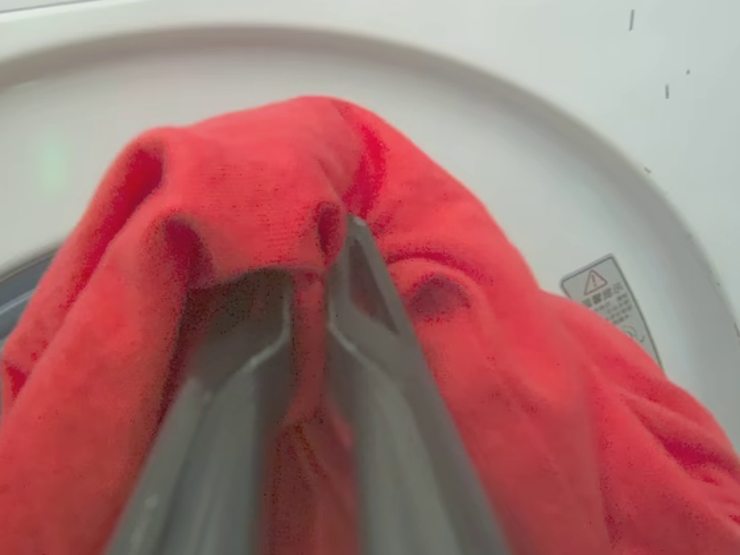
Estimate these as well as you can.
| the spot at pixel 720,175 depth (from camera) (inches) | 10.7 |
| the spot at pixel 641,38 depth (from camera) (inches) | 9.5 |
| the spot at pixel 724,310 depth (from camera) (inches) | 11.8 |
| the spot at pixel 173,110 depth (from camera) (inches) | 8.3 |
| the spot at pixel 731,405 depth (from camera) (inches) | 12.8 |
| the spot at pixel 57,45 depth (from camera) (inches) | 7.1 |
| the spot at pixel 739,260 distance from viewpoint (inches) | 11.4 |
